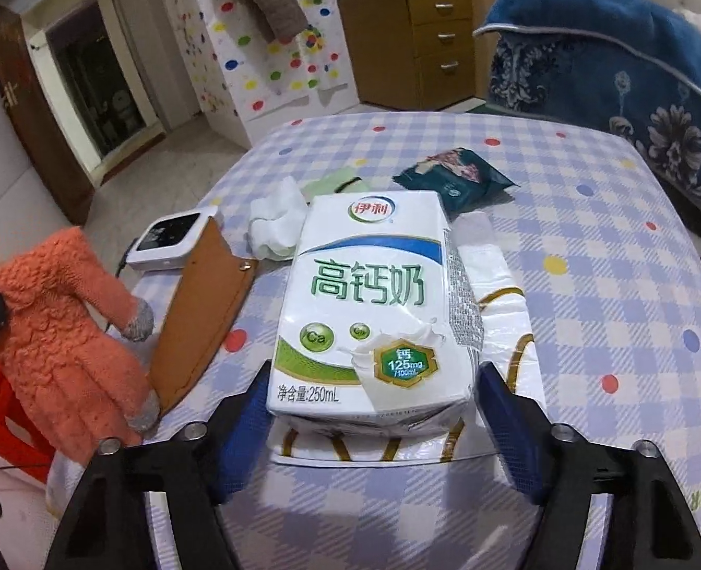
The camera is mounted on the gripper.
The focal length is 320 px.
Find the distance between the brown leather sheath seen at [202, 311] and the camera. (Unit: centimetres) Digits only.
17.7

I need the actual distance from the milk carton seen at [375, 296] to the pale green wrapper seen at [336, 183], not the on-screen one. (Unit: centimetres) Digits only.
13.3

how far apart the brown leather sheath seen at [202, 311] and the crumpled tissue seen at [273, 225]
(Unit: centimetres) Digits only.
7.0

The white plastic bag seen at [500, 307] is how far from the camera, in centimetres? Digits only.
14.1

Guess how far the milk carton seen at [375, 296] is from the lens. (Unit: centimetres) Digits only.
12.1

Which of pixel [490, 496] and the dark snack packet seen at [453, 176] is at the front, depth-wise?
pixel [490, 496]

What margin of depth does the pale green wrapper seen at [336, 183] have over pixel [235, 471], in centimetres? Digits only.
15.5

